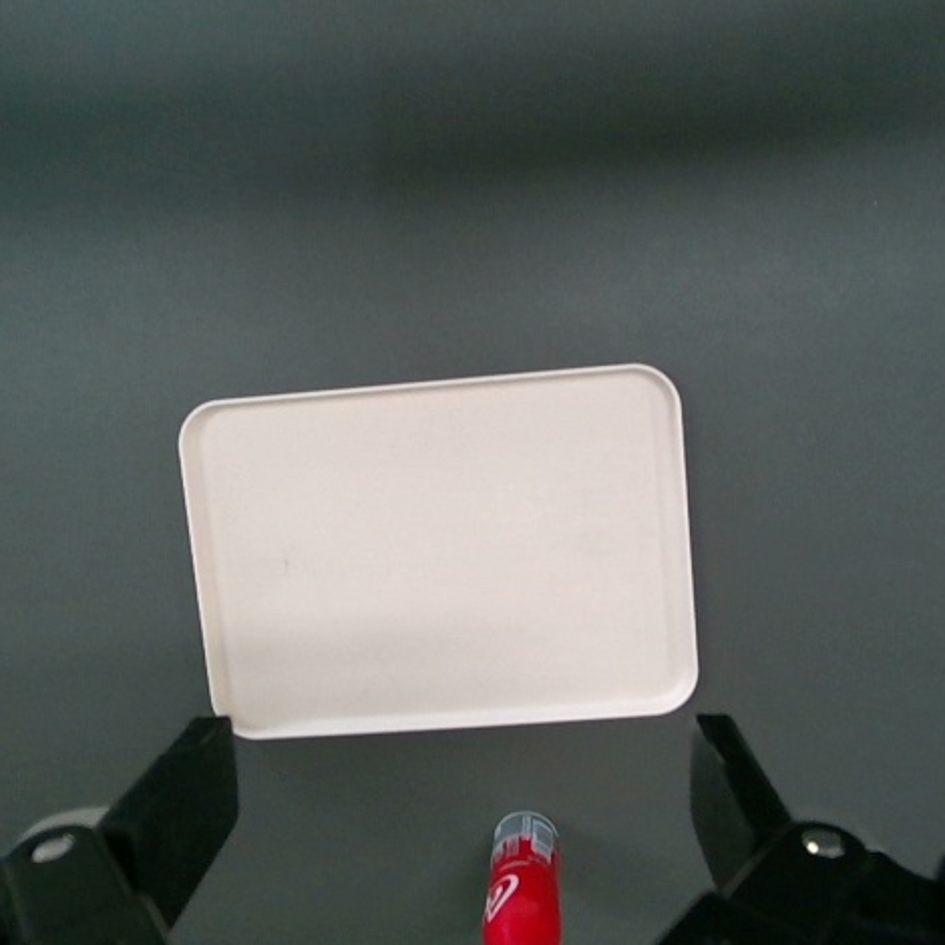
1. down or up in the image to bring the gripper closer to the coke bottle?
down
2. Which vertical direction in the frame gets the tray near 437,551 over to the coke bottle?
down
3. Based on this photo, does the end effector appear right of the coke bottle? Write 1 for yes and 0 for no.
0
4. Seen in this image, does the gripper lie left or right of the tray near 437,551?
right
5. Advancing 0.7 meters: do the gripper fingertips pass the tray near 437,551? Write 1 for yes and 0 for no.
1
